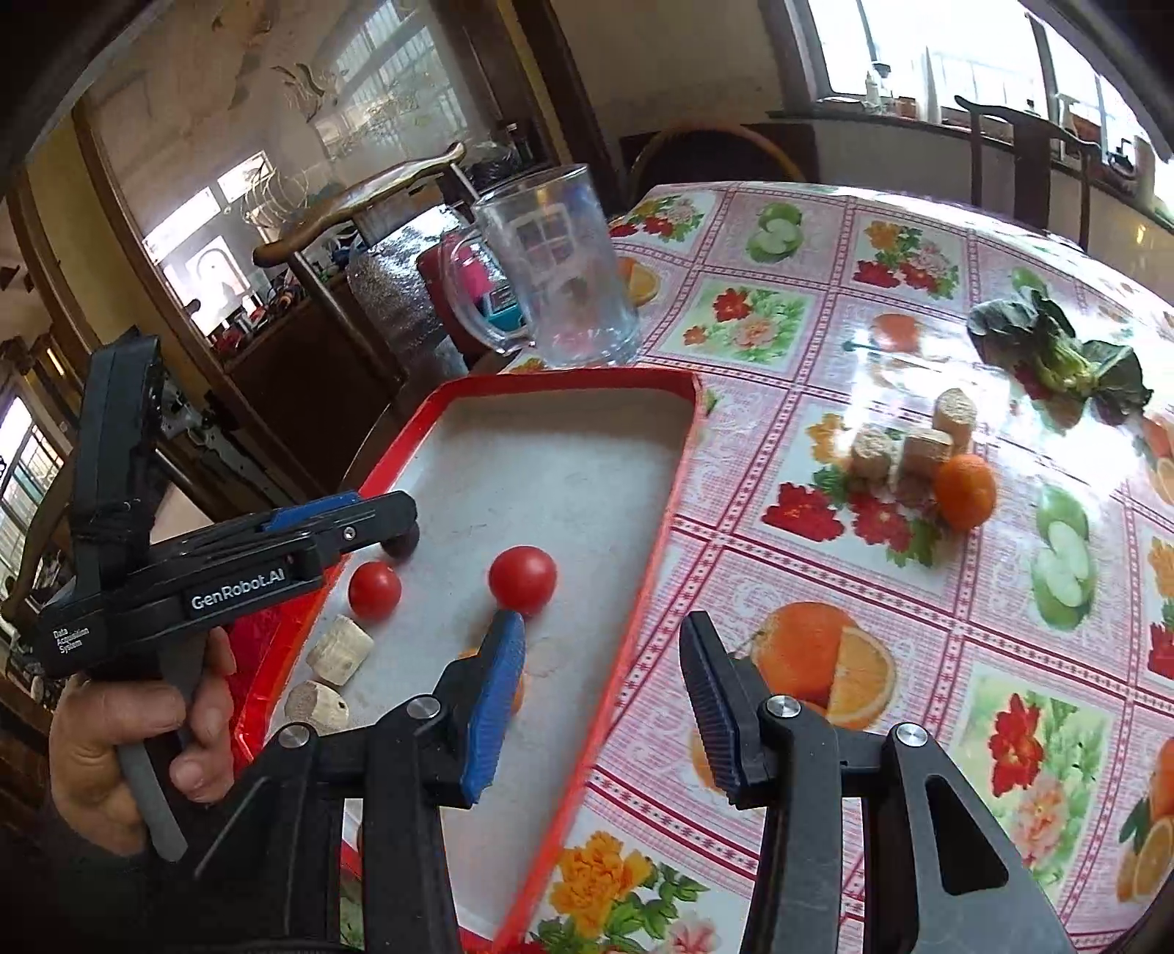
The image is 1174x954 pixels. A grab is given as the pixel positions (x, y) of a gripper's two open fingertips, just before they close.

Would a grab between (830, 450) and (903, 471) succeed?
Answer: No

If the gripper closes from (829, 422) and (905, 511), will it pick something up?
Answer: Yes

